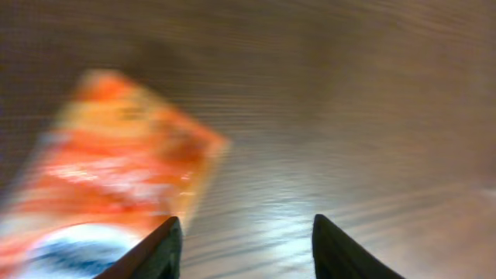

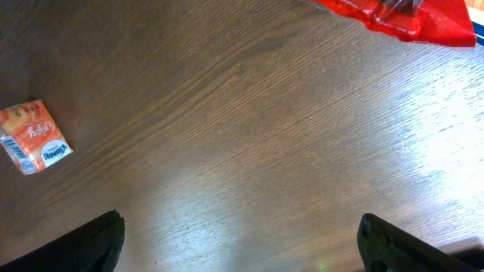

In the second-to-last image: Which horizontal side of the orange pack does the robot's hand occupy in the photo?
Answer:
right
